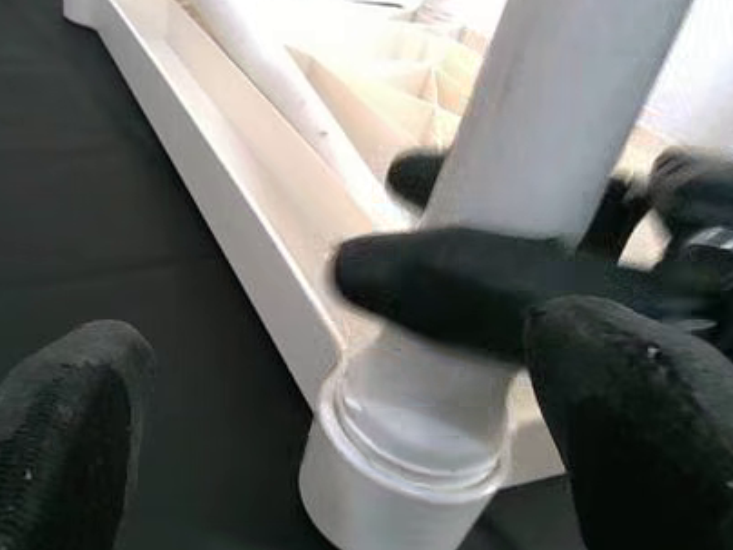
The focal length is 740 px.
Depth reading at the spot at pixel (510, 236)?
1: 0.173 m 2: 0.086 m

1

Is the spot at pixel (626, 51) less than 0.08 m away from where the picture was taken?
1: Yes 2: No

2

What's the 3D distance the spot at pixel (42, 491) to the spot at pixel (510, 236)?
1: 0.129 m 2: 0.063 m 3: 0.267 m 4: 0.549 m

1

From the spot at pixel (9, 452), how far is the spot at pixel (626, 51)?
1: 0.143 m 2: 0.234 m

1

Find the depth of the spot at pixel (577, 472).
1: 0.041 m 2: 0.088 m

2

